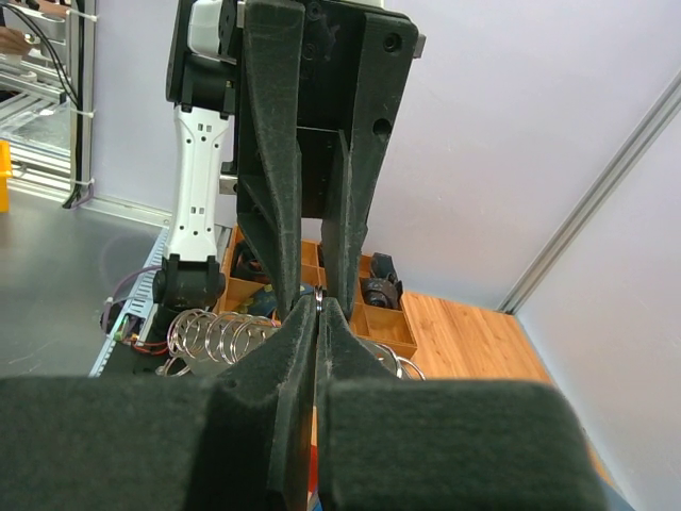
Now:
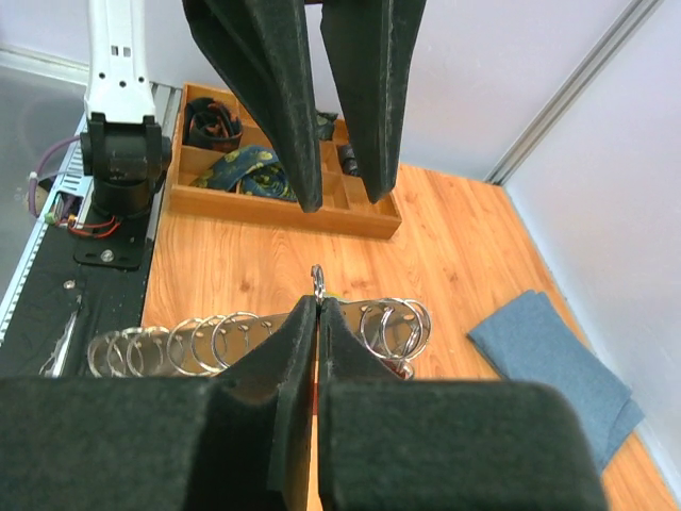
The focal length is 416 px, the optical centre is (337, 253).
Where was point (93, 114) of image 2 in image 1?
[171, 255]
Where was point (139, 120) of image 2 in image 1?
[204, 259]
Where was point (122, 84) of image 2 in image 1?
[195, 233]
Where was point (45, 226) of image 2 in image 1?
[113, 343]
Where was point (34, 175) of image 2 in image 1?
[110, 299]
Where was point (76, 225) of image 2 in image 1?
[137, 342]
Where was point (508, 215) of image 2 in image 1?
[520, 343]
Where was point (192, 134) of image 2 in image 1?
[238, 268]
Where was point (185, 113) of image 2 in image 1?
[235, 250]
